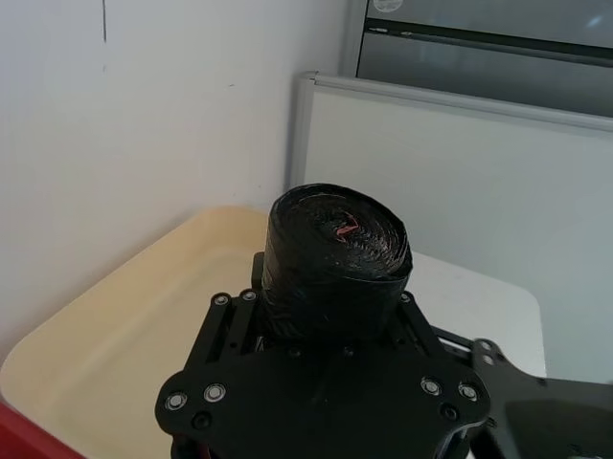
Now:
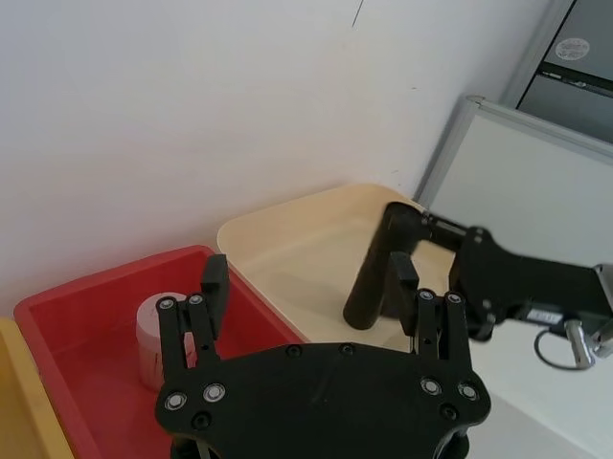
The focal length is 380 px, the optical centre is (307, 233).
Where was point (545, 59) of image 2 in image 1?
[368, 15]
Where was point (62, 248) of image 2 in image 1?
out of view
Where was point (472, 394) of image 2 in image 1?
on the gripper
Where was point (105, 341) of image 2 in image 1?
out of view
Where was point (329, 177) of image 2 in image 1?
[165, 216]
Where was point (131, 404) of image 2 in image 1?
out of view
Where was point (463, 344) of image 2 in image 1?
on the gripper
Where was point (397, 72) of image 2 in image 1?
[200, 75]
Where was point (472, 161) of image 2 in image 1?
[327, 139]
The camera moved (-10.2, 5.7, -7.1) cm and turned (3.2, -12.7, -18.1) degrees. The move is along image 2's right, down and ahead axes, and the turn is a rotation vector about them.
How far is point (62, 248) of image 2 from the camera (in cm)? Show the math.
Match in image 1: out of view, so can't triangulate
Depth ≈ 35.9 cm
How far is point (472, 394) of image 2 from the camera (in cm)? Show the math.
Match in image 1: it moves with the camera, so can't triangulate
Depth ≈ 10.5 cm
